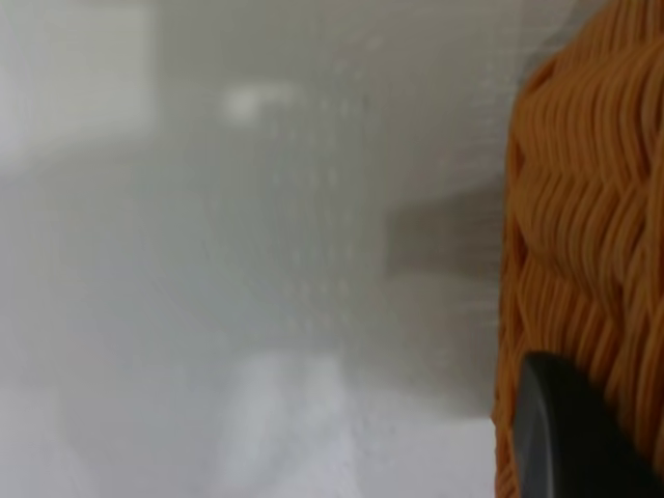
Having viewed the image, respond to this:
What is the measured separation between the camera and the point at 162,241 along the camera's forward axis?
17.5 centimetres

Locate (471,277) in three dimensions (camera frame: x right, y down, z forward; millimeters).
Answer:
(42, 7, 200)

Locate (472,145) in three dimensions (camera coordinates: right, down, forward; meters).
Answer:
(0.039, -0.032, 0.184)

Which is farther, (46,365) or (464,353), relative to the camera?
(464,353)

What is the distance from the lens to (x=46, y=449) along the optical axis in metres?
0.188

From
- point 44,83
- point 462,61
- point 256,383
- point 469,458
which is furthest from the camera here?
point 469,458

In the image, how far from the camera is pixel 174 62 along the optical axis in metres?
0.161

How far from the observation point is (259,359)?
19.5cm

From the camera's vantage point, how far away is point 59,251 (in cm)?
17.0

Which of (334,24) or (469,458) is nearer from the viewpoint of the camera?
(334,24)

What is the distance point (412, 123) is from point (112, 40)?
0.266 ft

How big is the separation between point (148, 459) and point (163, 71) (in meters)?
0.116

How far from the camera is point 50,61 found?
0.507 feet

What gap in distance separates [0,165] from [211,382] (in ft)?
0.272

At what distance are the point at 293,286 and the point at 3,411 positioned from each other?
3.48 inches

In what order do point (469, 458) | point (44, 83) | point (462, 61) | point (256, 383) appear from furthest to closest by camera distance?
point (469, 458) → point (256, 383) → point (462, 61) → point (44, 83)

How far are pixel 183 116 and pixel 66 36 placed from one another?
3.2cm

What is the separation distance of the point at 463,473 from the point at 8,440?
14.8cm

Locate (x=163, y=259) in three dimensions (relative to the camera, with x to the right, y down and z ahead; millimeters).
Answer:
(-49, 1, 177)

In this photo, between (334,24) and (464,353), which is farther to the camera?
(464,353)

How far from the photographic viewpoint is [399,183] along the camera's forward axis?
0.186 meters

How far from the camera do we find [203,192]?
0.173 meters

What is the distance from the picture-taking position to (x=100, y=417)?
189 mm
